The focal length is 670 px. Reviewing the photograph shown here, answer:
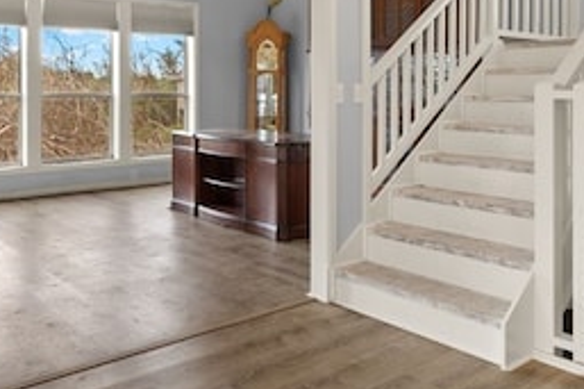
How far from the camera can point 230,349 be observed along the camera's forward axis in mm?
3078

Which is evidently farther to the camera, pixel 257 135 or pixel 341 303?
pixel 257 135

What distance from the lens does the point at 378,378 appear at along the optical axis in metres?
2.80

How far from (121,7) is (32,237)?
11.1 feet

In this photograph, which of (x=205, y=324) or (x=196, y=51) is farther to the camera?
(x=196, y=51)

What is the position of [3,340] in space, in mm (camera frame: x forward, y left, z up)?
(3190, 1331, -651)

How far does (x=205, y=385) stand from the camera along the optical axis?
107 inches

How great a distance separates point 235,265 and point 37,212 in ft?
8.95

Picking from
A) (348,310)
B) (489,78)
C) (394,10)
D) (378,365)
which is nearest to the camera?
(378,365)

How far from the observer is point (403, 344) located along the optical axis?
3158 mm

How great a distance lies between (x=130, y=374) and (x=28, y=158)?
491 cm

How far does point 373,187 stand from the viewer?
4.05m

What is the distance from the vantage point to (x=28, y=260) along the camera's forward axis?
4588 mm

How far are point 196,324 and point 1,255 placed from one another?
2.04m

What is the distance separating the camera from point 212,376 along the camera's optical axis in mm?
2803

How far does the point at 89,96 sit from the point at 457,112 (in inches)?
183

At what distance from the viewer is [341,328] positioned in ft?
10.9

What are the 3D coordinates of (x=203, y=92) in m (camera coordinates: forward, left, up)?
(8.45, 1.14, 1.33)

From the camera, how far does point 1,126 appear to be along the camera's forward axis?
700 centimetres

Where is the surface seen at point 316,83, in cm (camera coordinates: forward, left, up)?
(363, -14, 62)

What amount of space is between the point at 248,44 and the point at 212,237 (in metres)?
4.16

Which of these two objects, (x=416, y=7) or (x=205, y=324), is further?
(x=416, y=7)

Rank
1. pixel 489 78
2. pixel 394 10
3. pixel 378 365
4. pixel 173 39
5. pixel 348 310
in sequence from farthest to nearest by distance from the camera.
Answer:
pixel 173 39
pixel 394 10
pixel 489 78
pixel 348 310
pixel 378 365
